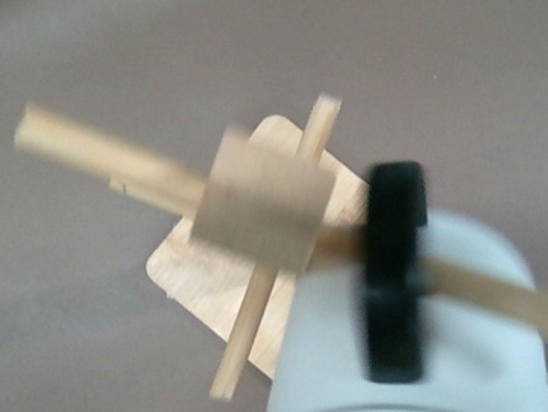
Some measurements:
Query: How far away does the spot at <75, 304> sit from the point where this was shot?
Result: 45.7 centimeters
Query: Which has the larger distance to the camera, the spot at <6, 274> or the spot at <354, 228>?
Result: The spot at <6, 274>
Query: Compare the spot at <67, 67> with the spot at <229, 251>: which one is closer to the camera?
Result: The spot at <229, 251>
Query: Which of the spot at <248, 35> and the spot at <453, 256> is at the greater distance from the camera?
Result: The spot at <248, 35>
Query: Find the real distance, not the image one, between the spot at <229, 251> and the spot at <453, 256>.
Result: 7.1 centimeters
